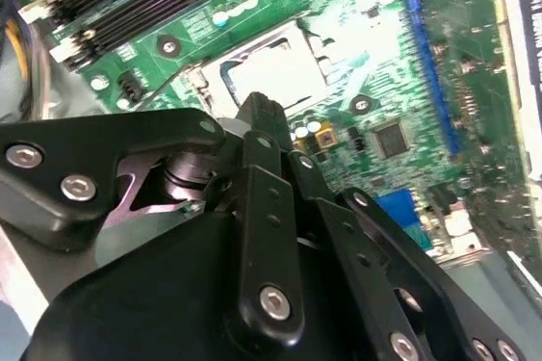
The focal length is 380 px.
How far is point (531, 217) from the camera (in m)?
0.154
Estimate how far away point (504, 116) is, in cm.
13.6
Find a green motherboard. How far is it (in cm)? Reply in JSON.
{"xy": [350, 84], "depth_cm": 20.0}
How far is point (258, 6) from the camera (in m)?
0.180
